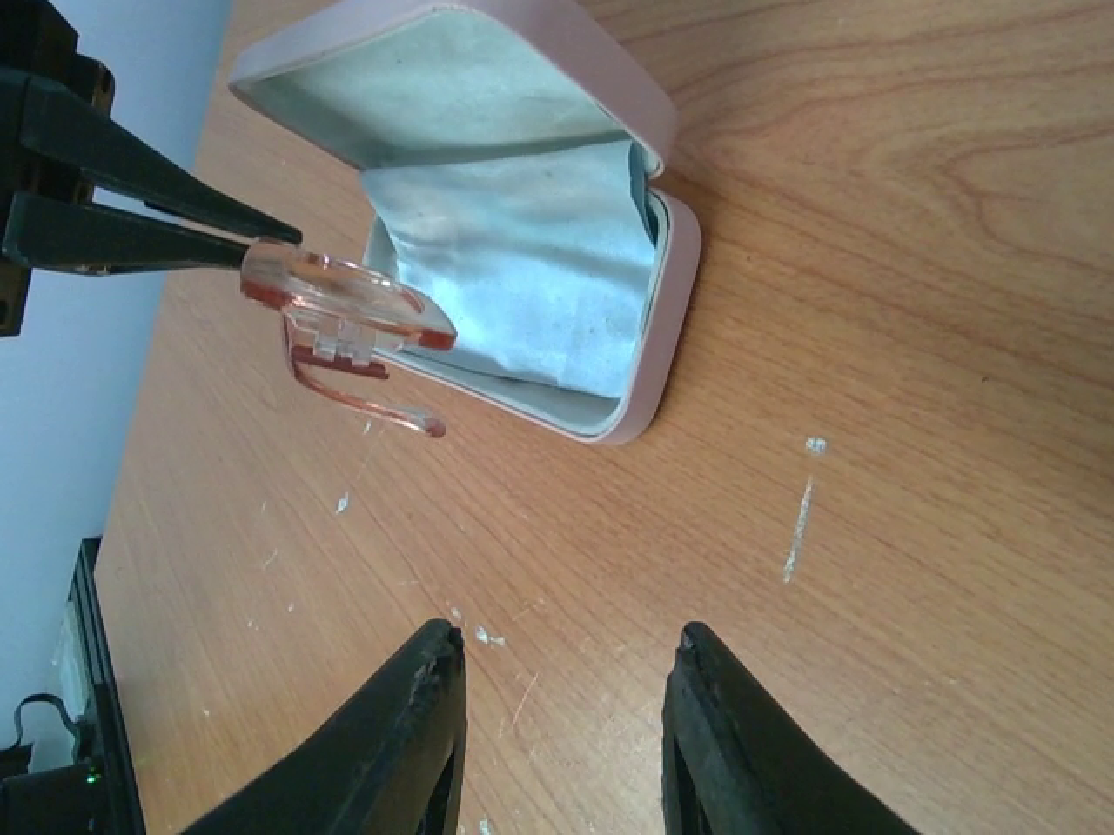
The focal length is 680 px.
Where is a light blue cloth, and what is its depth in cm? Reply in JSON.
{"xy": [531, 247], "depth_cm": 21.4}
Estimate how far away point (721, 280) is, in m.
0.17
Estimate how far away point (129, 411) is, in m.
0.70
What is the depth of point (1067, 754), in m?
0.11
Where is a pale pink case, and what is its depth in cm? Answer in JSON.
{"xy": [559, 30], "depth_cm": 13.2}
